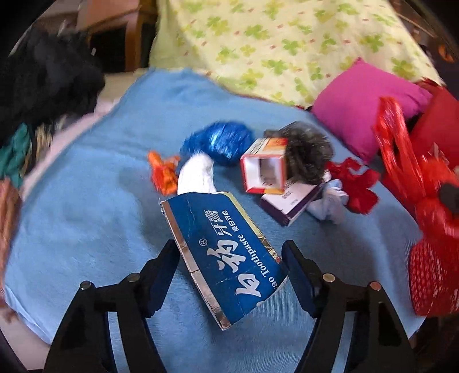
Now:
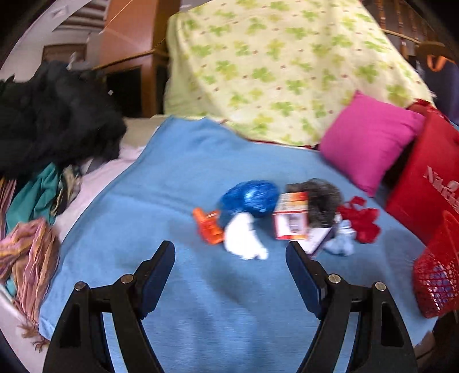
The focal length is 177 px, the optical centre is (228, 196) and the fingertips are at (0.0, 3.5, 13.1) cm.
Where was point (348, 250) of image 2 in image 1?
[337, 217]
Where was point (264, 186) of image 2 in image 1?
[233, 127]
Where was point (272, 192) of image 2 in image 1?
[243, 134]
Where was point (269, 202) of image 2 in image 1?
[238, 146]
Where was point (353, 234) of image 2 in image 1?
[344, 199]
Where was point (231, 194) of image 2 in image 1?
[195, 136]
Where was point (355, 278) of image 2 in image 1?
[345, 254]
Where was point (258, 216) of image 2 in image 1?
[225, 165]
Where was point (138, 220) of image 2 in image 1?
[93, 170]
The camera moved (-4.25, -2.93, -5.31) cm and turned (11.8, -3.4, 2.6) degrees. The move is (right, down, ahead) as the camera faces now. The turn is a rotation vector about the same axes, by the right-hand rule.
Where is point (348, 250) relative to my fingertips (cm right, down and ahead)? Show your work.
Same point in image 1: (337, 217)
Lens distortion: too large to triangulate
Estimated depth ≈ 23.2 cm
Right of the camera ≈ 19.6 cm
Down from the camera ≈ 8.8 cm
From the fingertips = (right, down, depth) - fingertips = (19.6, 8.8, 23.2) - (0.0, 3.5, 13.1) = (19.6, 5.3, 10.1) cm
Between the fingers? no
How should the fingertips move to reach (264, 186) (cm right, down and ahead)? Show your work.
Same point in image 1: (233, 127)
Lens distortion: small
With the camera's turn undone = (233, 127) rotated by (-11.8, 3.4, -2.6) degrees = (241, 166)
Parallax in x = 241 - 264 = -23 px
Pixels from centre = 241 - 228 = 13 px
Depth = (focal length · move right - pixels from centre · move ahead) / parallax = (177 · (-4.25) - 13 · (-5.31)) / (-23) = (-752.25 - (-69.03)) / (-23) = -683.22 / (-23) = 29.7 cm
Right of the camera = (x - centre x) · depth / focal length = (264 - 228) · 29.7 / 177 = 6.0 cm
Down from the camera = (y - centre y) · depth / focal length = (186 - 196) · 29.7 / 177 = -1.7 cm
From the fingertips = (right, down, depth) - fingertips = (6.0, -1.7, 29.7) - (0.0, 3.5, 13.1) = (6.0, -5.2, 16.6) cm
Between the fingers? no
